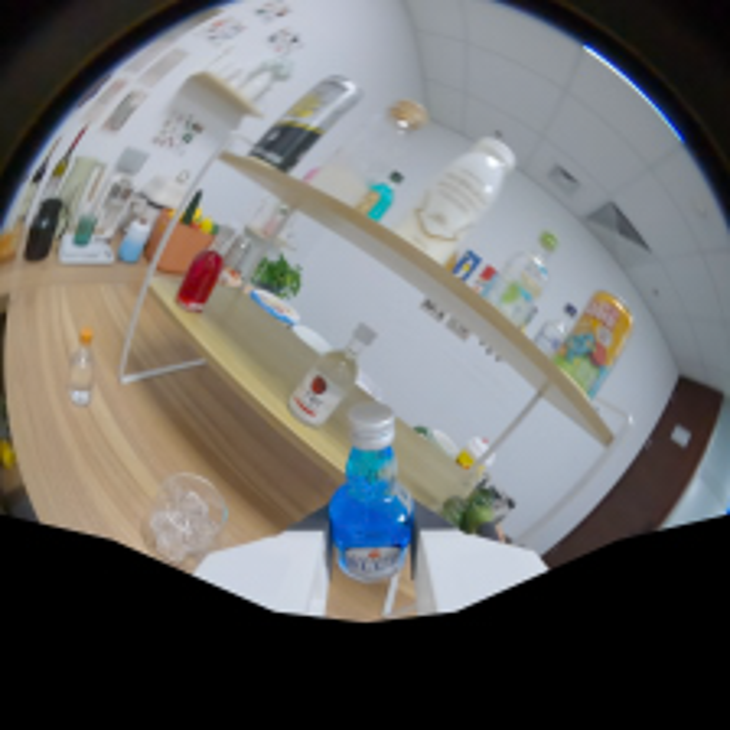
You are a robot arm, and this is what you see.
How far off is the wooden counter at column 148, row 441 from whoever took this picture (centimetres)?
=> ~26.4 centimetres
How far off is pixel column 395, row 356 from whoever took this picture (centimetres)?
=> ~207.5 centimetres
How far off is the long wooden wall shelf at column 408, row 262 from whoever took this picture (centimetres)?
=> ~18.9 centimetres
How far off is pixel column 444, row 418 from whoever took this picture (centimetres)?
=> ~206.3 centimetres
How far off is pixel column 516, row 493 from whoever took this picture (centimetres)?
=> ~201.6 centimetres
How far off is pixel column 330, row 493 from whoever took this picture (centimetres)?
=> ~42.0 centimetres
